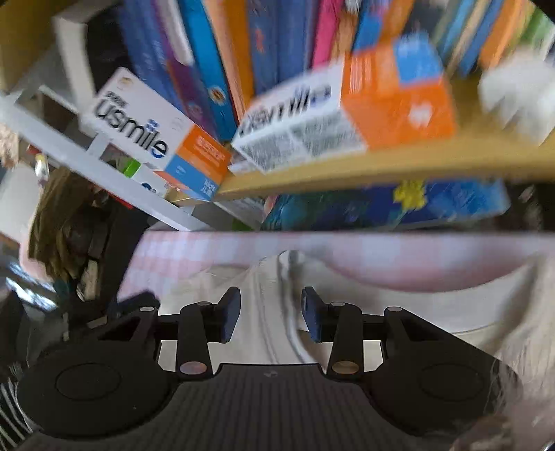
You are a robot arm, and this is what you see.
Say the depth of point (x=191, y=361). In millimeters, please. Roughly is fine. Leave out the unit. 60
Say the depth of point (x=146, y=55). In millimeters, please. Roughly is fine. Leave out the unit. 165
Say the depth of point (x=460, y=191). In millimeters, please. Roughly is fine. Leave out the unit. 172
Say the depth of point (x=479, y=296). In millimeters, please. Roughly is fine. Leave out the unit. 92
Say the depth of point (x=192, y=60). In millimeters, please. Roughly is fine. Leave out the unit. 162
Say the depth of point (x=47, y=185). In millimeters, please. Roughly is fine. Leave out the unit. 408
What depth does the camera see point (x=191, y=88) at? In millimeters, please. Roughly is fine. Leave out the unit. 190
